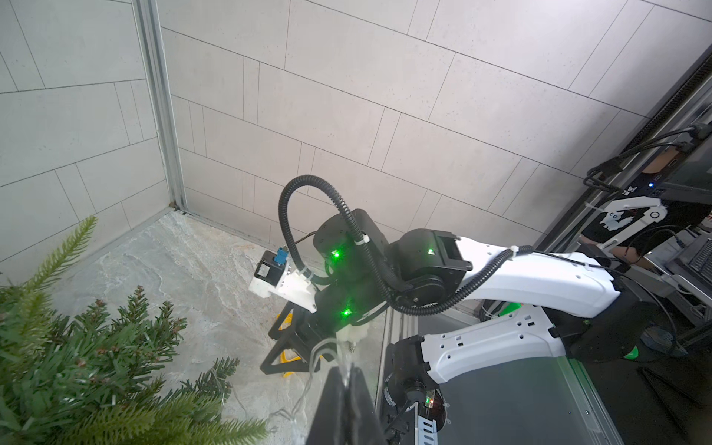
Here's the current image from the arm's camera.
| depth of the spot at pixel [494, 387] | 58.9 cm |
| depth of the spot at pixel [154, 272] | 57.8 cm |
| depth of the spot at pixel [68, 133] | 48.4 cm |
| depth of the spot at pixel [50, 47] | 42.4 cm |
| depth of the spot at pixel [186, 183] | 76.6 cm |
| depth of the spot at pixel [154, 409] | 18.5 cm |
